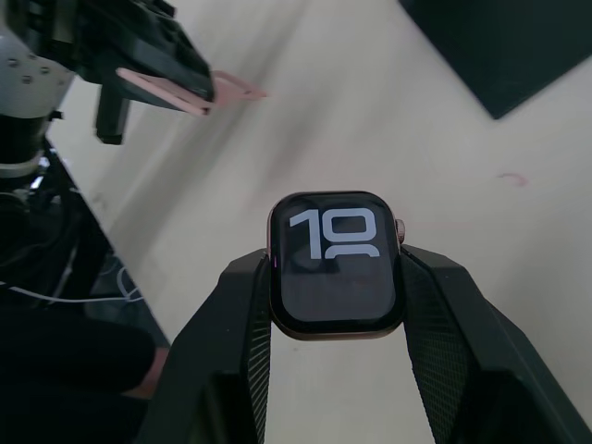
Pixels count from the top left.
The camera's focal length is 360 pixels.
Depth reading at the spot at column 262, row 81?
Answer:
roughly 28.8 cm
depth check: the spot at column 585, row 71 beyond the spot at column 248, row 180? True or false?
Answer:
false
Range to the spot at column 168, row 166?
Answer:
roughly 34.2 cm
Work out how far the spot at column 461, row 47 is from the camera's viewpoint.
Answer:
roughly 18.2 cm
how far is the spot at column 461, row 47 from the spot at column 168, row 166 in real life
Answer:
roughly 26.1 cm
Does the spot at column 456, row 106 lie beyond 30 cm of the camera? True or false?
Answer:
false
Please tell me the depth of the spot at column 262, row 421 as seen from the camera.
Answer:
roughly 7.0 cm
